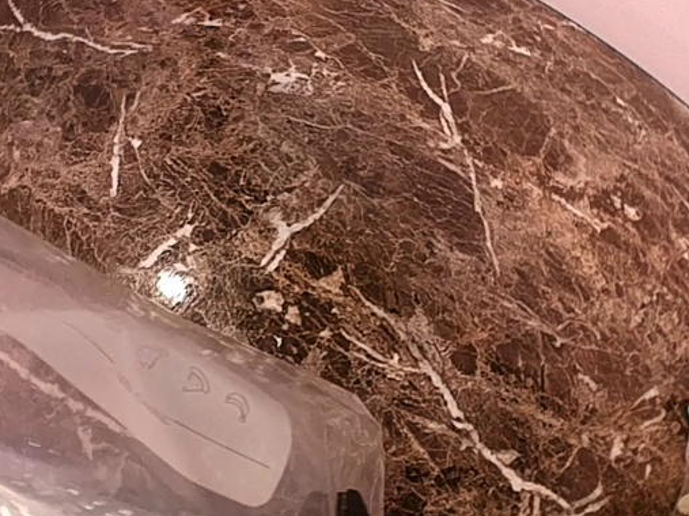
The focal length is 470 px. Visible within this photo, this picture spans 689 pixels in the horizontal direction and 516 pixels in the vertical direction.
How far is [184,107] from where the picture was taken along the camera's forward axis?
295mm

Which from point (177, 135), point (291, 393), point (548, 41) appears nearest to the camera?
point (291, 393)

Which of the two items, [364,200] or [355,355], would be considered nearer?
[355,355]

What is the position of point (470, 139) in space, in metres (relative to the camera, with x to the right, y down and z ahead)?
(0.085, -0.080, 0.301)

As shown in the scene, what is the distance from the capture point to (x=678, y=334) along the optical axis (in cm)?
26.0

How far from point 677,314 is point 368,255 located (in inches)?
8.69

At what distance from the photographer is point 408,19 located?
34.3cm

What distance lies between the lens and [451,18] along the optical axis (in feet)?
1.142

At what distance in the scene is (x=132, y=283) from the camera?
9.76 inches

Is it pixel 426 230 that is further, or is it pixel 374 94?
pixel 374 94

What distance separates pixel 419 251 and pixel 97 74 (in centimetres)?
27.3

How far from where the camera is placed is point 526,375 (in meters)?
0.244

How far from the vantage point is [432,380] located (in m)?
0.240

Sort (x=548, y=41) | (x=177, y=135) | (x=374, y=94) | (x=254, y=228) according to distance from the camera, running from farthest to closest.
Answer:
(x=548, y=41) → (x=374, y=94) → (x=177, y=135) → (x=254, y=228)

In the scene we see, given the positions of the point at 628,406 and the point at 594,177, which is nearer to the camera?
the point at 628,406

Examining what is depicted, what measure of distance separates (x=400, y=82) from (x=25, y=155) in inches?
10.86

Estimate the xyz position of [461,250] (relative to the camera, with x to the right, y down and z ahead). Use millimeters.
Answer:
(69, -5, 270)

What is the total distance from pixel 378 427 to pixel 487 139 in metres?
0.200

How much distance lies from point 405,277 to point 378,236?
0.094 feet

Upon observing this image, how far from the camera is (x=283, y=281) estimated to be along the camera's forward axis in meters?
0.255

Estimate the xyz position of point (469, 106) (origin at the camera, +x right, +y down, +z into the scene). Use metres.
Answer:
(0.089, -0.107, 0.311)

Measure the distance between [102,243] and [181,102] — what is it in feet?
0.369

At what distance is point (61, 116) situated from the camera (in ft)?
0.949
